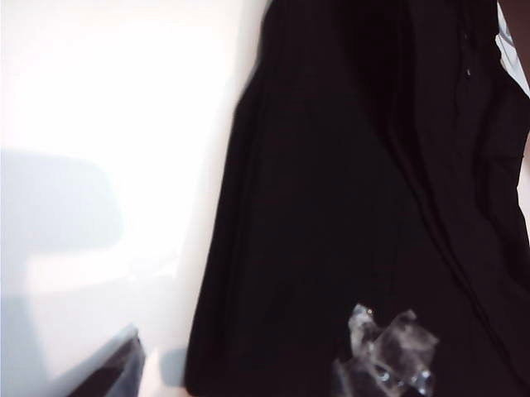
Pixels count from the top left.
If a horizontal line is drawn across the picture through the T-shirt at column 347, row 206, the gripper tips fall below it.
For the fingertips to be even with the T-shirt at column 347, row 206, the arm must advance 10.6 centimeters.
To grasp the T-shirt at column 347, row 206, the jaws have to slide right.
